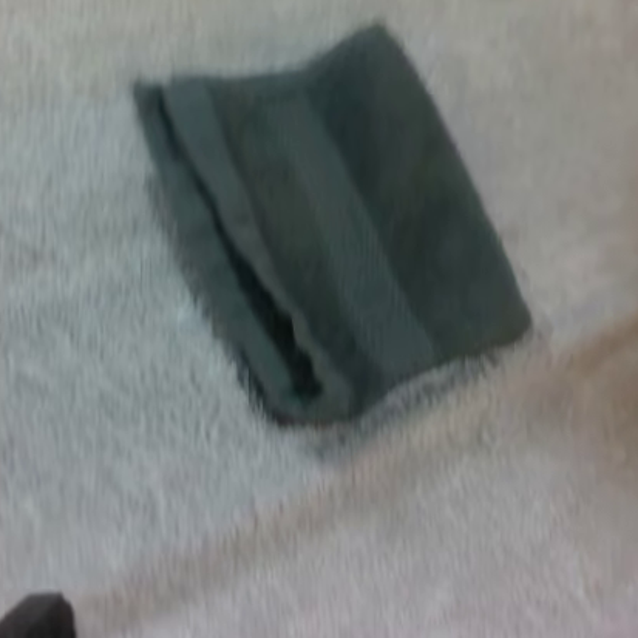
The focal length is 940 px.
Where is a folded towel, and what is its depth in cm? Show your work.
Pixel: (323, 223)
Edge pixels: (258, 76), (402, 380)
Apparent span = √((402 − 258)² + (380 − 76)²) = 336 px
Actual span ≈ 14.3 cm
Depth = focal length × actual span ÷ apparent span = 940 × 14.3 ÷ 336 = 40.0 cm
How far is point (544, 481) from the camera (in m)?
0.415
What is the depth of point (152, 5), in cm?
38.5
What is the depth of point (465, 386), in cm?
40.9
